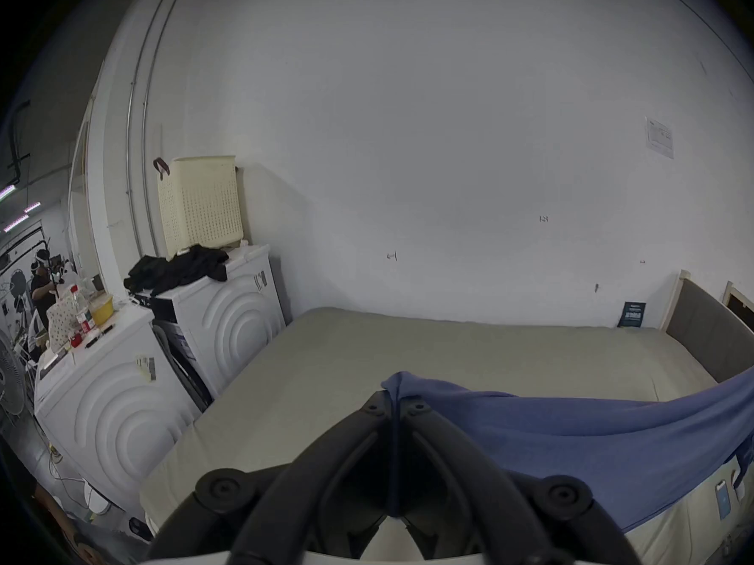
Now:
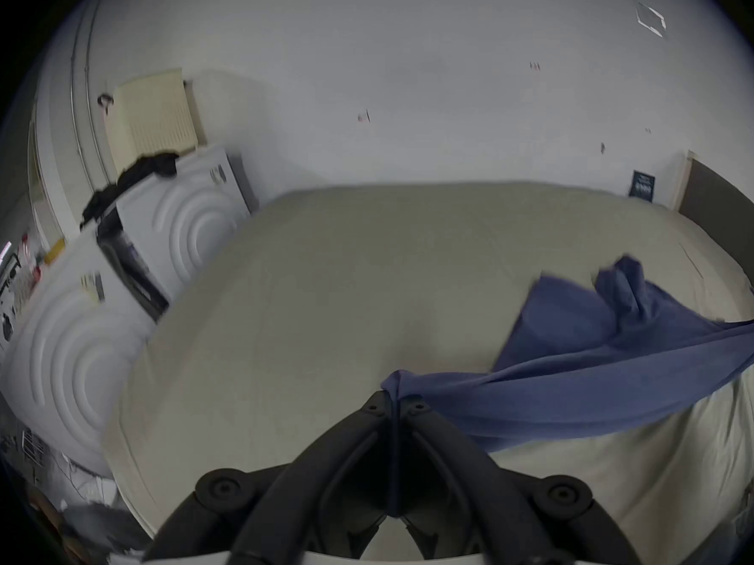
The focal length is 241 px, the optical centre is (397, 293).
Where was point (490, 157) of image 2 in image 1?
[496, 302]
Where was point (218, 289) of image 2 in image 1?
[266, 406]
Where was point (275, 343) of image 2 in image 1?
hidden
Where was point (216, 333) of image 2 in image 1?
[270, 448]
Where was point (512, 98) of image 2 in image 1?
[522, 251]
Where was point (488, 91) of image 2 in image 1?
[502, 245]
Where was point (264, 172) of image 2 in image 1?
[301, 281]
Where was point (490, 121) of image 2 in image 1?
[500, 271]
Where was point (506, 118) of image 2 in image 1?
[515, 269]
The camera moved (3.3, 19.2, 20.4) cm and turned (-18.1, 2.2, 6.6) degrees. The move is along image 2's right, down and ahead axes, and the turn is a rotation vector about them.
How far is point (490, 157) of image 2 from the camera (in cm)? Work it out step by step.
Match in image 1: (496, 302)
Lens distortion: too large to triangulate
Estimated depth ≈ 78.2 cm
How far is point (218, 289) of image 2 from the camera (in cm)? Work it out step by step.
Match in image 1: (266, 406)
Lens distortion: too large to triangulate
Estimated depth ≈ 46.9 cm
